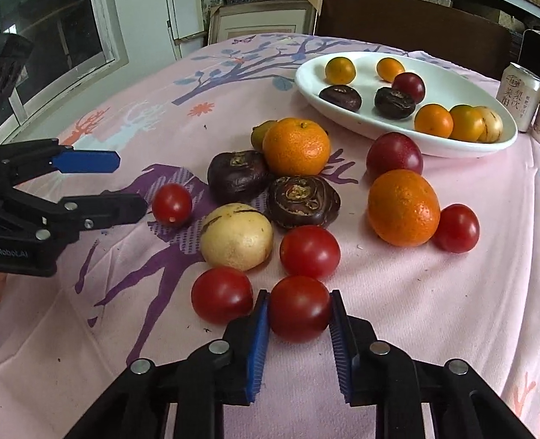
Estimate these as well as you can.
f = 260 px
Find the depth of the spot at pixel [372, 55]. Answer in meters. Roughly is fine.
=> 0.31 m.
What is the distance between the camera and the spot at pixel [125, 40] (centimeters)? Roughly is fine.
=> 93 cm.
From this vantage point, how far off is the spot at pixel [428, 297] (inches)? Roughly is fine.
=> 5 in.
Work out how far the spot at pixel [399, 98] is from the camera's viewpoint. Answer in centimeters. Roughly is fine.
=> 21 cm.
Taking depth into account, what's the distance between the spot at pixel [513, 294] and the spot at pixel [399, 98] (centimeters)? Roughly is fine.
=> 20 cm.
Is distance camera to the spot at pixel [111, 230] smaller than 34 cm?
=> Yes.
